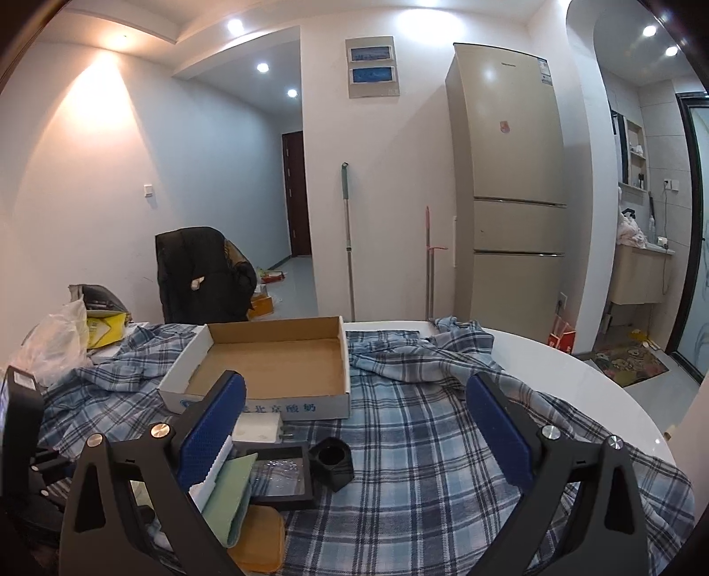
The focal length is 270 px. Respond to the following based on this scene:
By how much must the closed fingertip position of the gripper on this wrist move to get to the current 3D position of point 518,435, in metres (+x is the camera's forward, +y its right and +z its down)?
(-0.067, 0.048, 0.005)

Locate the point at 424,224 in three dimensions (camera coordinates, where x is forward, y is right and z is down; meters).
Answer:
(1.605, 0.441, -0.438)

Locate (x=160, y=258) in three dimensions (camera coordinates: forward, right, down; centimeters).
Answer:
(131.8, -115.1, -22.2)

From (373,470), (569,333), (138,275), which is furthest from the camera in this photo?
(138,275)

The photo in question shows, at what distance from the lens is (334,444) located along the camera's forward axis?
0.679ft

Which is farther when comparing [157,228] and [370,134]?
[157,228]

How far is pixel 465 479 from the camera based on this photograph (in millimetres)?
191

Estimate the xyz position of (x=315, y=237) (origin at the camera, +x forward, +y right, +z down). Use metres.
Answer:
(1.747, -0.246, -0.383)

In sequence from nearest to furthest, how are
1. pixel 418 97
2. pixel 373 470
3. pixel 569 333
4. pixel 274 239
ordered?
pixel 373 470, pixel 569 333, pixel 418 97, pixel 274 239

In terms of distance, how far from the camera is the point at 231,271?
146.9 cm

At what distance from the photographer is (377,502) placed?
0.597 ft

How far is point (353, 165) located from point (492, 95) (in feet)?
3.096

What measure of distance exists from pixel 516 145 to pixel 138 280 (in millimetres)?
2468

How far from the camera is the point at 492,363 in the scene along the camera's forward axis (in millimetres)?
307

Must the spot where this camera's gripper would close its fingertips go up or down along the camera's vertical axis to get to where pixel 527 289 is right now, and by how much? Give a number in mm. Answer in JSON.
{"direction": "up", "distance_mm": 68}

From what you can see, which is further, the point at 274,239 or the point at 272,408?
the point at 274,239

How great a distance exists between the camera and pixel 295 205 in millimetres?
4303

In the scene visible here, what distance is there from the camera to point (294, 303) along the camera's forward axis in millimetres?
2622

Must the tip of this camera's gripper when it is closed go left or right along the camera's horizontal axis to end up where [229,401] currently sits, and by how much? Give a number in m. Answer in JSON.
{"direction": "left", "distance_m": 0.047}

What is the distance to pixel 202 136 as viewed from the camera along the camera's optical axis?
208.4cm

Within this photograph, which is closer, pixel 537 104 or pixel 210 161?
pixel 537 104

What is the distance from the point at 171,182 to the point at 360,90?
1.684m

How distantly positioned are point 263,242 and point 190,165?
5.541ft

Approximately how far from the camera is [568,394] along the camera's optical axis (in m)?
0.262

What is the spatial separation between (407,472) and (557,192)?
137.1 cm

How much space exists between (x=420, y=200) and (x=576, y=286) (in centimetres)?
111.0

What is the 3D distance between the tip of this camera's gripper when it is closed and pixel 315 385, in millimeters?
231
